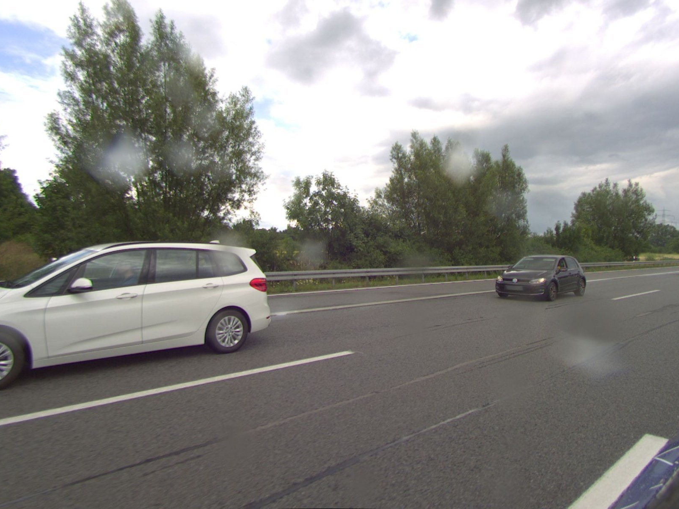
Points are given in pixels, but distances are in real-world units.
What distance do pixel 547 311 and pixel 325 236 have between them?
47.3 ft

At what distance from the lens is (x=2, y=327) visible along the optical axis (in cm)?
445

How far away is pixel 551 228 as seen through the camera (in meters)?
43.2

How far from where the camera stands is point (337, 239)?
24.1 meters

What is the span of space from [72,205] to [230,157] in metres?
5.92

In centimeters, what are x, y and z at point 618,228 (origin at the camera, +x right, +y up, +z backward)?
(3296, 292, -5062)

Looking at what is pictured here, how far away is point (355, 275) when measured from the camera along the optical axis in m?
18.3

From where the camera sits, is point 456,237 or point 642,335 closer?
point 642,335

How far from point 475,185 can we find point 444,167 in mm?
3917

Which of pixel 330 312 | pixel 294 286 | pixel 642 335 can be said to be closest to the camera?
pixel 642 335

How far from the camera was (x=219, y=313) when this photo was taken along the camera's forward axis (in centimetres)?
606

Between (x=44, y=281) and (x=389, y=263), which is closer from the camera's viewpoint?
(x=44, y=281)

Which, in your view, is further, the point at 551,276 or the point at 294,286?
the point at 294,286

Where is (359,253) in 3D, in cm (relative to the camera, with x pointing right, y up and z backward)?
(113, 3, -2371)

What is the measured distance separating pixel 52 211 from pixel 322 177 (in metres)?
15.5

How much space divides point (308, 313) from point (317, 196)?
15.1m

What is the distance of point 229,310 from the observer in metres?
6.18

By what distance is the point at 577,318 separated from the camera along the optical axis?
31.3ft

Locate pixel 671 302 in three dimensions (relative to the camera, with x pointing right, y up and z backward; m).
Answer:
(10.08, -1.39, -13.03)

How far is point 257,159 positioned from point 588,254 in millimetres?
39528

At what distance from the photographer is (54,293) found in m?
4.82

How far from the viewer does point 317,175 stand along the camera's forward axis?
25.0 meters

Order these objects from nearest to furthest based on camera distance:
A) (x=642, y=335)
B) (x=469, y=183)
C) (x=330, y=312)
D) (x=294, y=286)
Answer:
(x=642, y=335) → (x=330, y=312) → (x=294, y=286) → (x=469, y=183)
